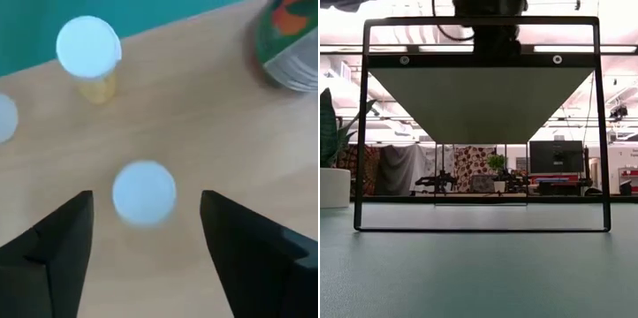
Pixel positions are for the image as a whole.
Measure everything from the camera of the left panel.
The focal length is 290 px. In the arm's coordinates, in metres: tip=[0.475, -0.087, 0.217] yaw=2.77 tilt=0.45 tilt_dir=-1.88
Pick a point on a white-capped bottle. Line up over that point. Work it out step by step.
White-capped bottle: at (143, 192)
Where the gripper would land: (155, 205)
Error right in the picture ≈ -0.004 m
Error up in the picture ≈ 0.006 m
Picture right, in the arm's axes = (cos(yaw), sin(yaw)) = (cos(2.77), sin(2.77)) = (-0.932, 0.363)
Picture up, in the arm's axes = (-sin(yaw), cos(yaw)) = (-0.363, -0.932)
Move = error right × picture right + error up × picture up = -0.004 × (-0.932, 0.363) + 0.006 × (-0.363, -0.932) = (0.002, -0.007) m
New position = tip + move = (0.475, -0.087) + (0.002, -0.007) = (0.477, -0.094) m
Distance to move = √(0.002² + (-0.007)²) = 0.007 m
Lined up before the move (within 0.02 m)? 0.007 < 0.02, so yes
